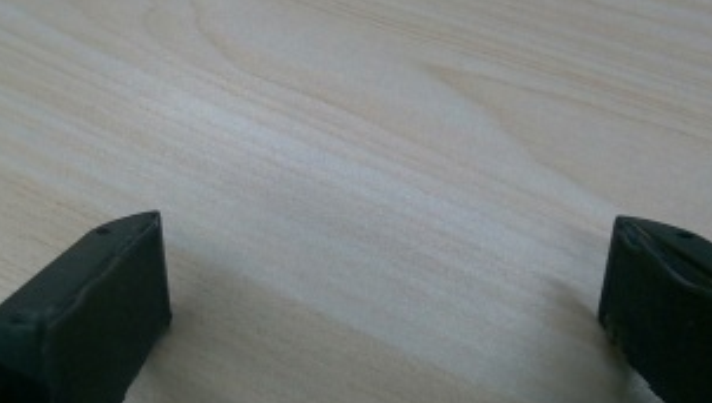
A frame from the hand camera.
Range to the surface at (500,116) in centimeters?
13.1 cm.
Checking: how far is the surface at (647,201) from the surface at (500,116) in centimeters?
3.9 cm.
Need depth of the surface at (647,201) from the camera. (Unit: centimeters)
12.1 cm.
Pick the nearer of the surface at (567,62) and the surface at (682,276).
The surface at (682,276).
